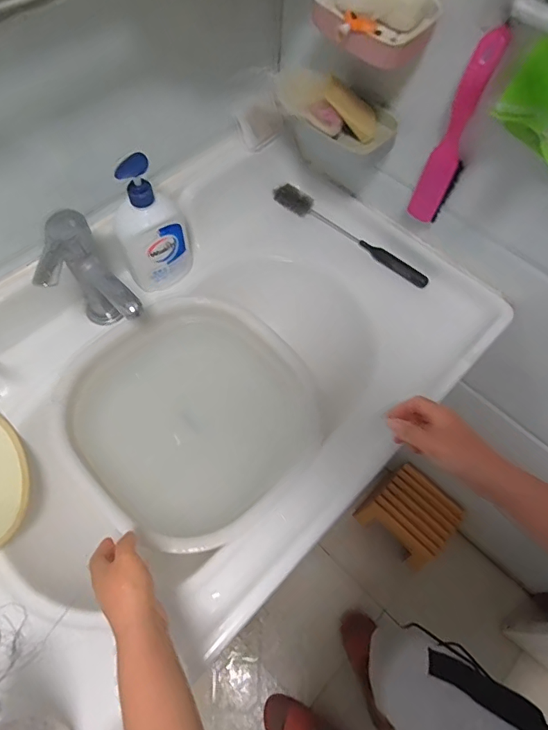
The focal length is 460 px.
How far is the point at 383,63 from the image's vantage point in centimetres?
46.1

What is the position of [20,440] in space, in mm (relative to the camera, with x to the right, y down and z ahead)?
(-318, 94, 575)

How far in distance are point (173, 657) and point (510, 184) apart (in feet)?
1.958

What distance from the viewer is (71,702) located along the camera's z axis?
44.6 cm

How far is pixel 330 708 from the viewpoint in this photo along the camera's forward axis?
41.53 inches

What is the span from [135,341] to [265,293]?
21.6 cm

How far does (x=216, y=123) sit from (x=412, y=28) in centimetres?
29.6

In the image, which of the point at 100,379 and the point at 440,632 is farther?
the point at 440,632

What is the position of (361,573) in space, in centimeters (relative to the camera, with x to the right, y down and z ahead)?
(22.1, 53.2, 116.7)

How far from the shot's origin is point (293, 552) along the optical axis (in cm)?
54.9

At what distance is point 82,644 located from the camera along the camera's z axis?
47.3cm

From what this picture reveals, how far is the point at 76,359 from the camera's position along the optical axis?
1.925 feet

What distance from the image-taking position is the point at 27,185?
532 mm

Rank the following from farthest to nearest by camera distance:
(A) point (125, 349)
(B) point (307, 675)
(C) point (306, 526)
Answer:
(B) point (307, 675)
(A) point (125, 349)
(C) point (306, 526)

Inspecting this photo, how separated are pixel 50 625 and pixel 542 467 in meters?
0.782

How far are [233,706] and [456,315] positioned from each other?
99.9 centimetres

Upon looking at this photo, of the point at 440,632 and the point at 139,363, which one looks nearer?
the point at 139,363

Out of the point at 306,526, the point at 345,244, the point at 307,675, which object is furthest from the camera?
the point at 307,675

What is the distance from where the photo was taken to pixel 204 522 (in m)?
0.582

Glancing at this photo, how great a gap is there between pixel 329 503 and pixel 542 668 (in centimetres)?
88.6

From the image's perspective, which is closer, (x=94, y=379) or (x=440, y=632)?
(x=94, y=379)

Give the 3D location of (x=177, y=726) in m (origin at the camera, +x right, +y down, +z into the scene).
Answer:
(-0.068, 0.256, 0.324)

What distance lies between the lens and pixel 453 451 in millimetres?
430
